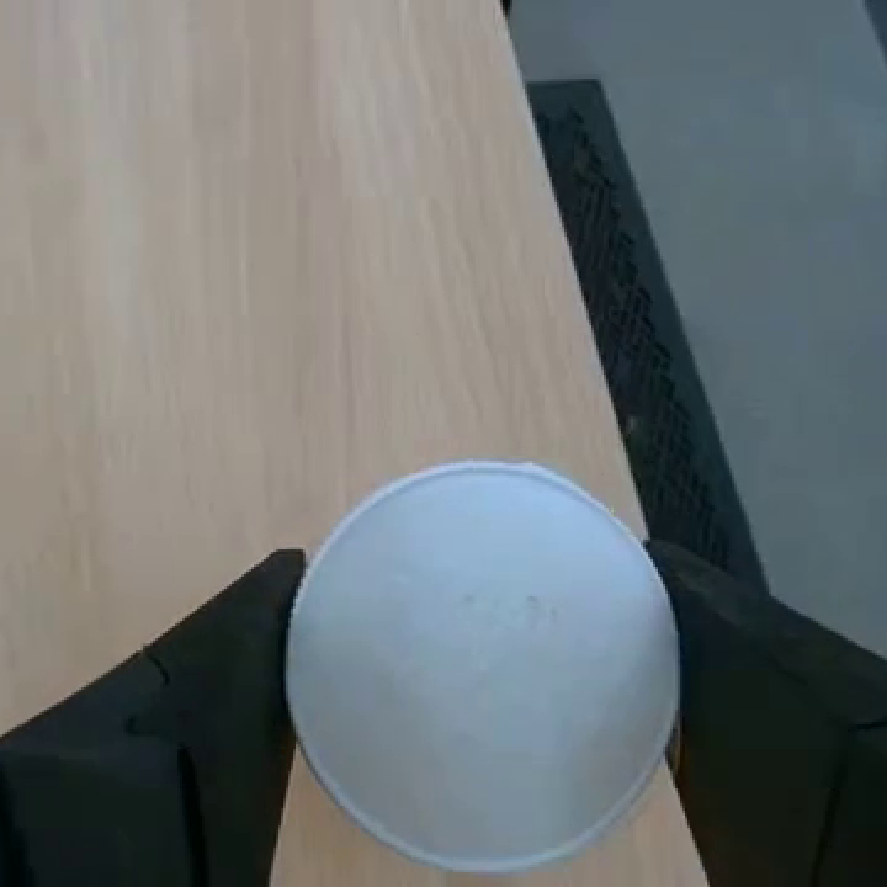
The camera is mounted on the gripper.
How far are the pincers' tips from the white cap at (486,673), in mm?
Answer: 21 millimeters
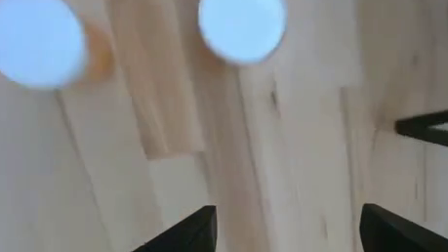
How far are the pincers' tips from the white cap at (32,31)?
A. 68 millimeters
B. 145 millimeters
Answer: B.
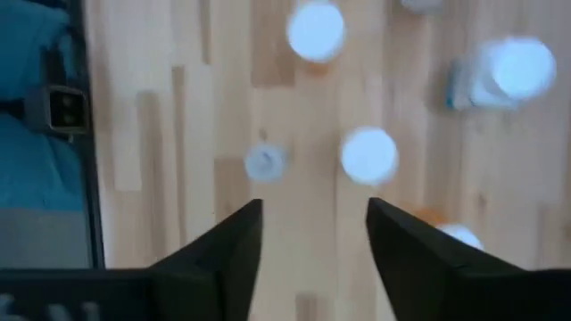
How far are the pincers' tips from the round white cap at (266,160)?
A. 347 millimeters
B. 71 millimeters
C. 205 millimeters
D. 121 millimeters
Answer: C.
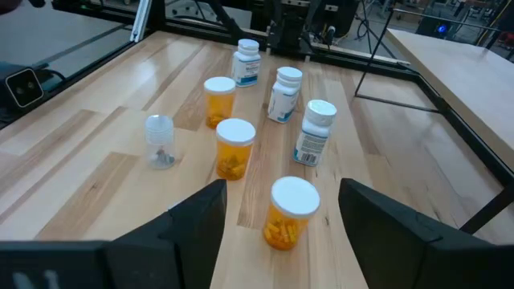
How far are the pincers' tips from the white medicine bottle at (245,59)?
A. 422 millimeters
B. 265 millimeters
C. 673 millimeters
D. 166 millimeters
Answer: A.
